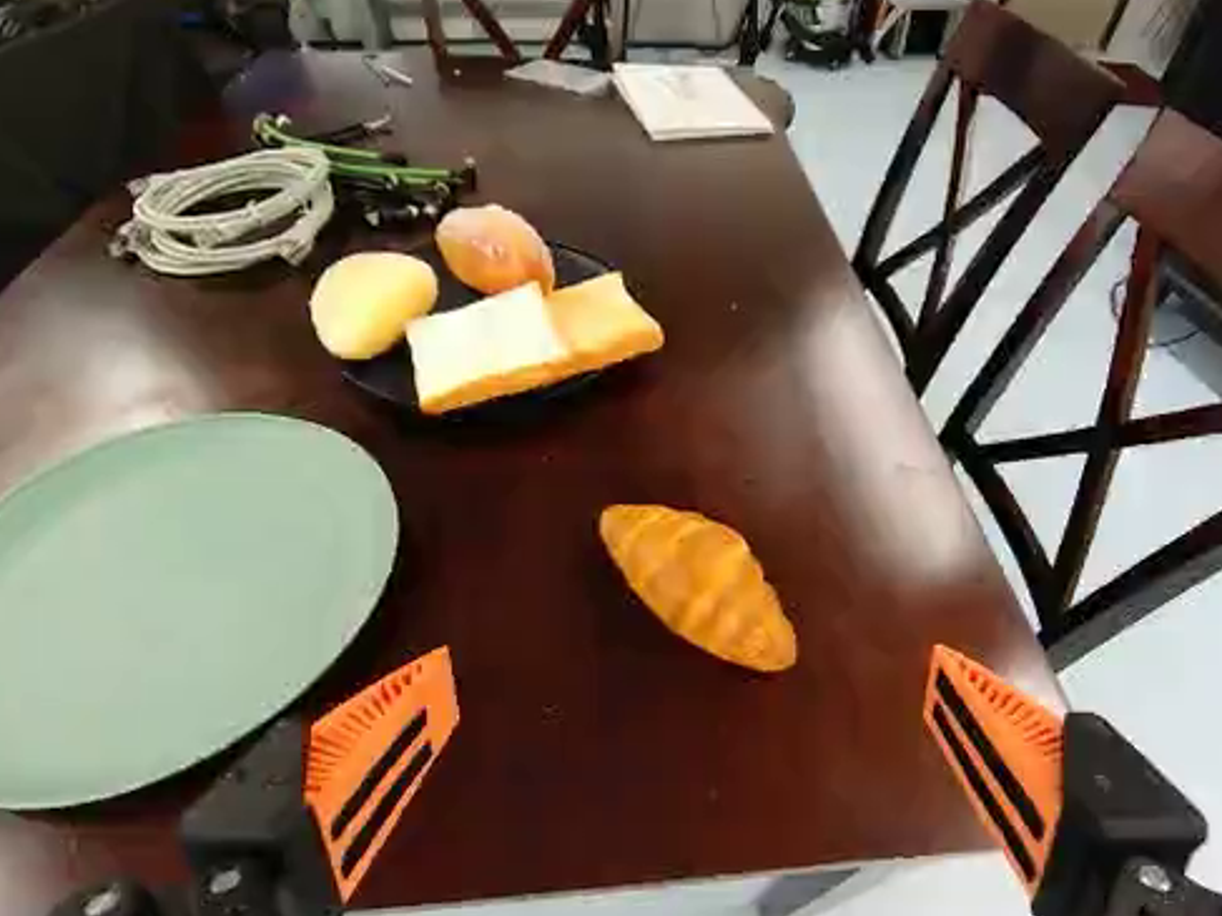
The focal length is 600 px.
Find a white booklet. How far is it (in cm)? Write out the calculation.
Position in the image: (676, 101)
Edge pixels: (626, 101), (751, 101)
Apparent size = 751 - 626 = 125 px
True size ≈ 17.8 cm
Distance = focal length * true size / apparent size = 600 * 17.8 / 125 = 85.4 cm
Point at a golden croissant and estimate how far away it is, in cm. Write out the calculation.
Position in the image: (688, 565)
Edge pixels: (627, 504), (788, 666)
Apparent size = sqrt((788 - 627)^2 + (666 - 504)^2) = 228 px
True size ≈ 13.3 cm
Distance = focal length * true size / apparent size = 600 * 13.3 / 228 = 35.0 cm
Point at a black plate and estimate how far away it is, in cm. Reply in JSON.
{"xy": [387, 377], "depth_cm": 45.8}
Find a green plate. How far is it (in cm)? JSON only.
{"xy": [129, 611], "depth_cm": 32.5}
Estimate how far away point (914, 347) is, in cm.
90.1
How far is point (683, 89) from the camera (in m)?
0.861
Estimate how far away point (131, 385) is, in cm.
44.6
